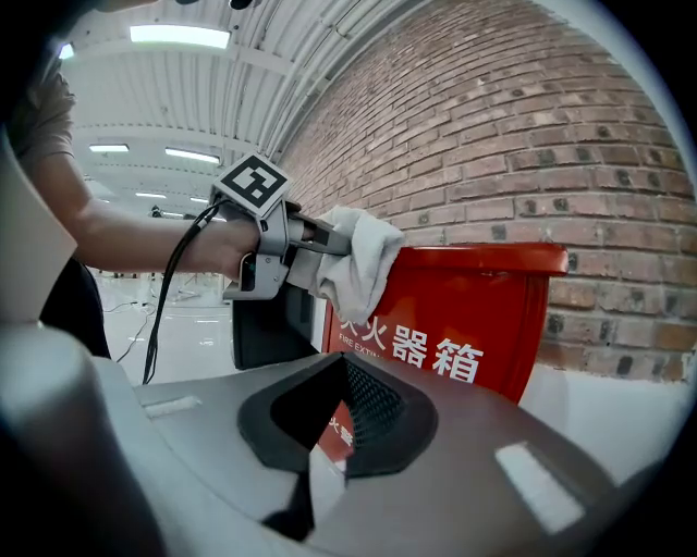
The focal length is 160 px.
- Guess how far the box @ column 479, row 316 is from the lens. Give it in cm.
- Around 12.6 cm
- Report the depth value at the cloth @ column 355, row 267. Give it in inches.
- Around 9.0 in
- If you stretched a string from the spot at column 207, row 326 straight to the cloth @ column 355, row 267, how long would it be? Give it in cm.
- Around 134.7 cm
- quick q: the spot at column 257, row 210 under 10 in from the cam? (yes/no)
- Yes
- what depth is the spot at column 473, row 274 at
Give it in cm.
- Around 13.4 cm
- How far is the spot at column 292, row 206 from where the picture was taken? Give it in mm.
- Around 174 mm
